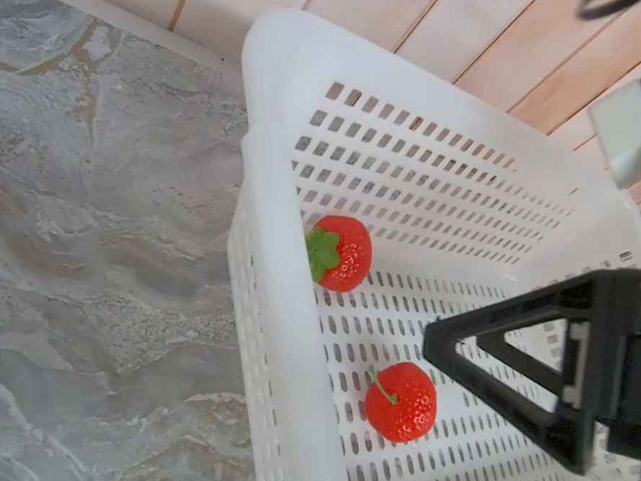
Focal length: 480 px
Which is farther away in this picture, the spot at pixel (299,290) or the spot at pixel (223,349)?
Answer:
the spot at pixel (223,349)
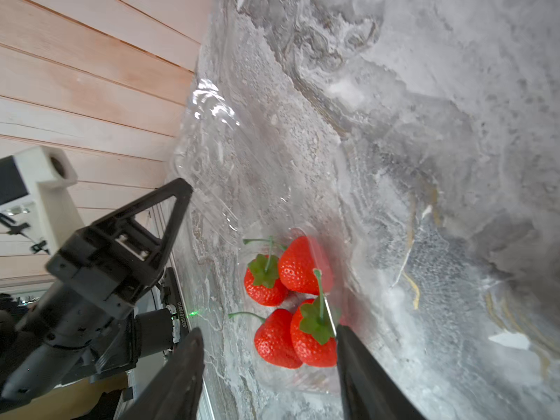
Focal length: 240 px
Which is farther away in this picture, the spot at pixel (420,76) or the spot at pixel (139,108)?
Answer:
the spot at pixel (139,108)
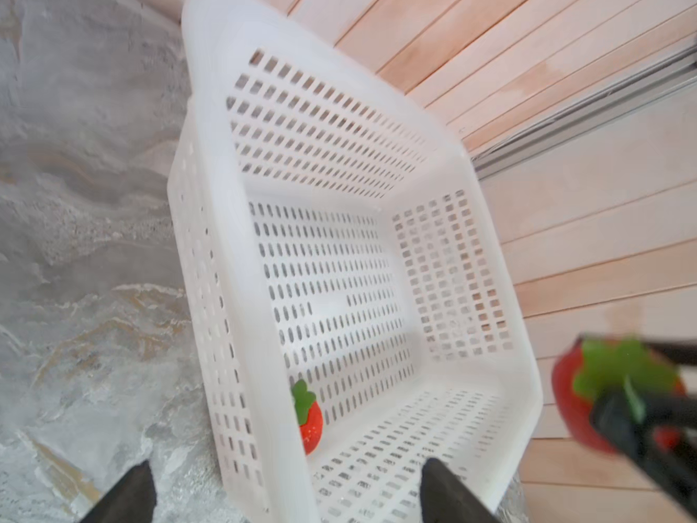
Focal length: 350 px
Which is farther away in this picture, the spot at pixel (17,19) or the spot at pixel (506,95)?
Answer:
the spot at pixel (506,95)
